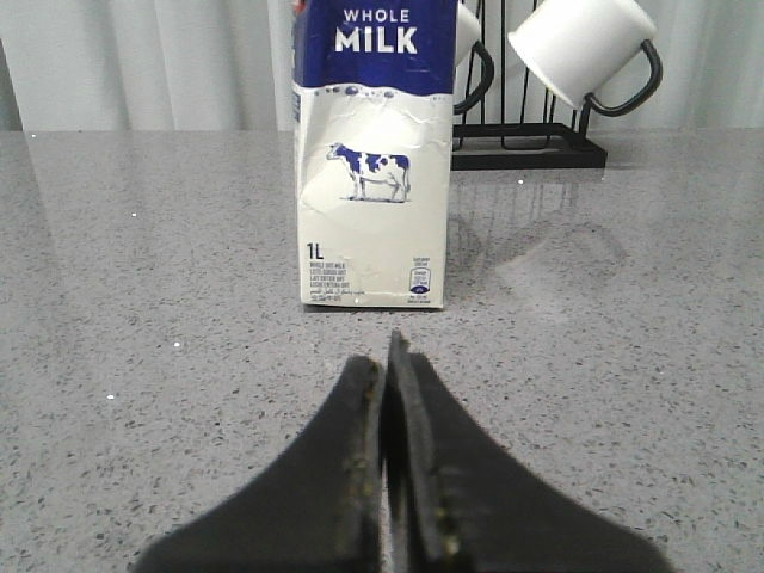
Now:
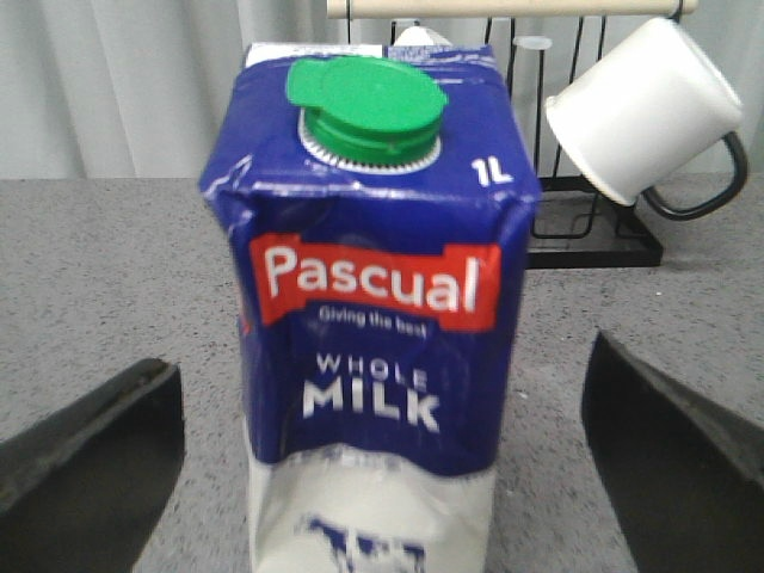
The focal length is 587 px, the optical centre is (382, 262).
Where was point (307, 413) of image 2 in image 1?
[338, 49]
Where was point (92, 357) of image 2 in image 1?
[156, 205]
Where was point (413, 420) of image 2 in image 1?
[401, 50]
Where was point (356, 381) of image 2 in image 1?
[367, 27]
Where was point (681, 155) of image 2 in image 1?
[609, 60]
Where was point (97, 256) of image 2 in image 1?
[151, 164]
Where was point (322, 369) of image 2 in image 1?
[347, 19]
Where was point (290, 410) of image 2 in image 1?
[328, 47]
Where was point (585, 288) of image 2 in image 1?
[544, 177]
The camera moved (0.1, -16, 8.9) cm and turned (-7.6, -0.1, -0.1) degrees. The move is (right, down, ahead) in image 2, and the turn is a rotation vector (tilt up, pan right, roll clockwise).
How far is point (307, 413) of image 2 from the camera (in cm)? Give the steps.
Match in image 1: (338, 49)
Lens distortion: small
With the camera's turn undone = (338, 49) rotated by (7.6, 0.1, 0.1) degrees = (337, -44)
Parallax in y = -44 - 413 = -457 px
Pixels from centre = -44 - 262 = -306 px
Depth = (focal length * move down - pixels from centre * move ahead) / parallax = (587 * (-16) - (-306) * 8.9) / (-457) = (-9392 - (-2723.4)) / (-457) = -6668.6 / (-457) = 14.6 cm
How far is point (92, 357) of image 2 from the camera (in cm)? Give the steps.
Match in image 1: (156, 205)
Lens distortion: small
With the camera's turn undone = (156, 205) rotated by (7.6, 0.1, 0.1) degrees = (152, 125)
Parallax in y = 125 - 357 = -232 px
Pixels from centre = 125 - 262 = -137 px
Depth = (focal length * move down - pixels from centre * move ahead) / parallax = (587 * (-16) - (-137) * 8.9) / (-232) = (-9392 - (-1219.3)) / (-232) = -8172.7 / (-232) = 35.2 cm
